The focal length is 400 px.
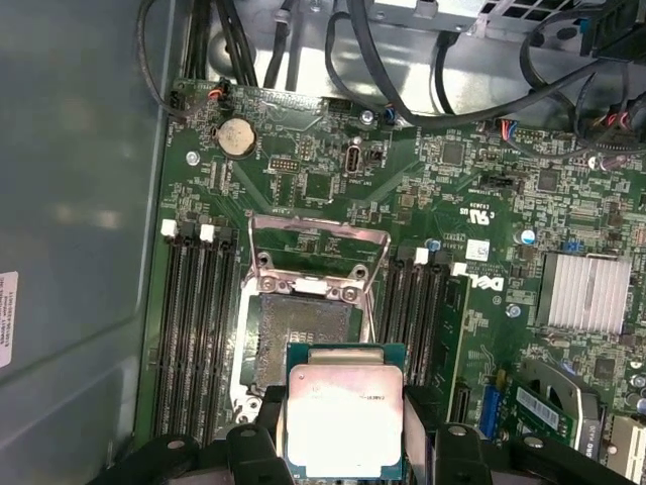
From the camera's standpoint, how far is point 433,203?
23.1cm

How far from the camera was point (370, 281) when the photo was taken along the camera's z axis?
0.23m

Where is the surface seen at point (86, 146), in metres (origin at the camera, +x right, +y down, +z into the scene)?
(-0.091, -0.040, 0.153)

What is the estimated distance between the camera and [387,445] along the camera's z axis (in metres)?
0.15

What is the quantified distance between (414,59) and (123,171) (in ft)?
0.58

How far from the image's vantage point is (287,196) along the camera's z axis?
0.23 meters

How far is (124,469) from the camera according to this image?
0.10 meters

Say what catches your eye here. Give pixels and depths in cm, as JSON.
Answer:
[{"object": "hinged load plate", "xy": [317, 237], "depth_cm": 23.0}, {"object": "cpu", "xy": [345, 418], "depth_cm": 14.7}, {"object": "open socket", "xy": [302, 328], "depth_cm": 23.0}, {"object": "green motherboard", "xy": [455, 182], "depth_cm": 23.1}]

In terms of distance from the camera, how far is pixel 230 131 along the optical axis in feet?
0.72

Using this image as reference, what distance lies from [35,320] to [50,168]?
5.3 centimetres

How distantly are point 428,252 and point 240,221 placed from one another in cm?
10.7

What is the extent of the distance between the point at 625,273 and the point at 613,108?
95 millimetres

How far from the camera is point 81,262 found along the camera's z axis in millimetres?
161

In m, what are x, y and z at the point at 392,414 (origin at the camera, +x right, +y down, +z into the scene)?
(0.026, 0.062, 0.148)

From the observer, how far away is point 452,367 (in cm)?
20.4

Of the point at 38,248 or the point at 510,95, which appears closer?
the point at 38,248

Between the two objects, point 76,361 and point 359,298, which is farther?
point 359,298

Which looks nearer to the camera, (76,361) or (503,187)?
(76,361)
